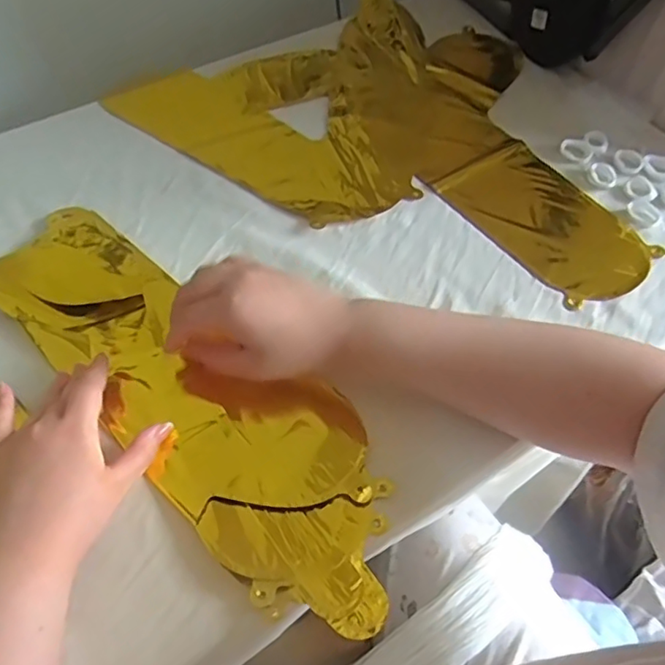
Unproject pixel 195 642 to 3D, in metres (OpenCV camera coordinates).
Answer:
(-0.085, 0.193, 0.353)

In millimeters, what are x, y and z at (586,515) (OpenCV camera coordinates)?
(403, 292, 931)

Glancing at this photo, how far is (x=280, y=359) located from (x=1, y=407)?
20.1 centimetres

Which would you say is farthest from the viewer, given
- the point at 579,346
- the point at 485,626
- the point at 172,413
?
the point at 485,626

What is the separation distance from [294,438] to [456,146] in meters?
0.373

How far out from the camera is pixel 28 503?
343 mm

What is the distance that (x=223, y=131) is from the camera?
2.142 ft

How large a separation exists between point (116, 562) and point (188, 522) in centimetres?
5.2

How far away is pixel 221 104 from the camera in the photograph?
0.672 m

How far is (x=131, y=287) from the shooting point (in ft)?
1.648

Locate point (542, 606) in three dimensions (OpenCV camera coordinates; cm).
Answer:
(20.2, 26.5, 55.9)

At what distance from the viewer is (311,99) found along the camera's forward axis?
2.207 ft

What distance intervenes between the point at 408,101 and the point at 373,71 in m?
0.078

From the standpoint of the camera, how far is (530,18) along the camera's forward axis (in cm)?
70.1

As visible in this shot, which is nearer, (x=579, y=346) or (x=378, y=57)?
(x=579, y=346)

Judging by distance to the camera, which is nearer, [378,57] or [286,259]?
[286,259]

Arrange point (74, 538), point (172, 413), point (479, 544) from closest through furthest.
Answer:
1. point (74, 538)
2. point (172, 413)
3. point (479, 544)

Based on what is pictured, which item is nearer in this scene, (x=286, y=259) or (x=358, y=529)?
(x=358, y=529)

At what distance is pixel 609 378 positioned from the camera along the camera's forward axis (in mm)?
385

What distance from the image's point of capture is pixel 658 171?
2.008 ft

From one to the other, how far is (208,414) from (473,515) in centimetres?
31.2

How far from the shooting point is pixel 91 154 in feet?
2.028

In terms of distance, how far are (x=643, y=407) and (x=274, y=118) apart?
18.79 inches
